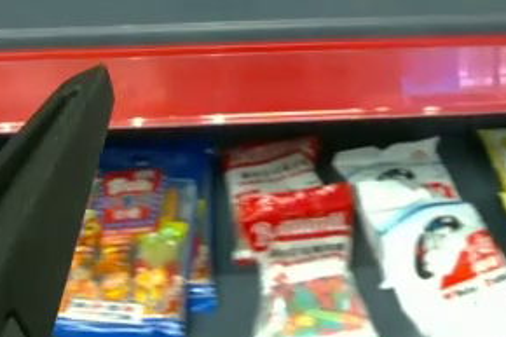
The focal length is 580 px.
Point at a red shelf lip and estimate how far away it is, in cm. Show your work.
Location: (339, 79)
Edges: (293, 43), (296, 121)
Span in pixels = √((296 - 293)² + (121 - 43)²) = 78 px
Real span ≈ 3.8 cm
Distance = focal length · real span / span in pixels = 580 · 3.8 / 78 = 28.3 cm
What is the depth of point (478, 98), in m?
0.284
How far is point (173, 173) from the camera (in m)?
0.671
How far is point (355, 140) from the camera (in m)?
0.731
